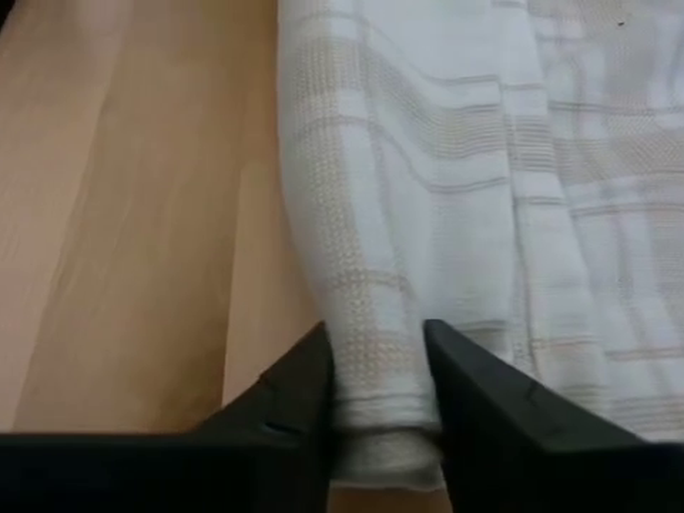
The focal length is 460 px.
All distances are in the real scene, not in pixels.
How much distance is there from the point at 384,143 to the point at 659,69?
0.11 m

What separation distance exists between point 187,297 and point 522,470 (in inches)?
3.48

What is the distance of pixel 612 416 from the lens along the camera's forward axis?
10.7 cm

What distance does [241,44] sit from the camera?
0.16m

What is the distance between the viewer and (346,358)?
0.285 ft

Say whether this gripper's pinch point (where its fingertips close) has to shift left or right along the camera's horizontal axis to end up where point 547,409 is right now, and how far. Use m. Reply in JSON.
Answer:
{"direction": "right", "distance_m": 0.019}

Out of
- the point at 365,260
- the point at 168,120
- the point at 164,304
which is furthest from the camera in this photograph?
the point at 168,120

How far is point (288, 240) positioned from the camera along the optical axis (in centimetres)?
12.7

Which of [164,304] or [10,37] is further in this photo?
[10,37]

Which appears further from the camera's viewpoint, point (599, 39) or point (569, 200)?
point (599, 39)

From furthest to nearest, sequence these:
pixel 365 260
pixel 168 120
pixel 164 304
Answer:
pixel 168 120 > pixel 164 304 > pixel 365 260

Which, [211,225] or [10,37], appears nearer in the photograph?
[211,225]

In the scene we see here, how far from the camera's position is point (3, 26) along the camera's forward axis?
16.4 cm

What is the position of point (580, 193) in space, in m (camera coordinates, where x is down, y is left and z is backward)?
(-0.019, -0.070, -0.135)

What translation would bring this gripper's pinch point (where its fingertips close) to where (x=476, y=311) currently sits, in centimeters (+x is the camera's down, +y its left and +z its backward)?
(-0.5, -2.3, -0.3)

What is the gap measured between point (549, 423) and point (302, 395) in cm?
3.4

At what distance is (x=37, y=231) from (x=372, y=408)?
0.11 meters

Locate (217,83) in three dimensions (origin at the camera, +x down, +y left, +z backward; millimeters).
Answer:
(-58, 42, -153)

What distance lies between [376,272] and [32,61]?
0.15m

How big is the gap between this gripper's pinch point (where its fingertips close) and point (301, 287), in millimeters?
26

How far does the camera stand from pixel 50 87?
15.1 centimetres

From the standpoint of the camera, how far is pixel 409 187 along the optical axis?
12.2cm

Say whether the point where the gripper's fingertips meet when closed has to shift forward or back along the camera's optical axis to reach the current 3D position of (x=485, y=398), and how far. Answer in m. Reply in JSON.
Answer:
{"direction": "back", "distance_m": 0.038}

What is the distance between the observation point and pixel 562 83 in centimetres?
15.2

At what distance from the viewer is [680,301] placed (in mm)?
121

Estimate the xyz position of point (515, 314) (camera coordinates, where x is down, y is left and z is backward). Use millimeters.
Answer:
(14, -43, -114)

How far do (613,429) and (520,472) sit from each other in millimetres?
14
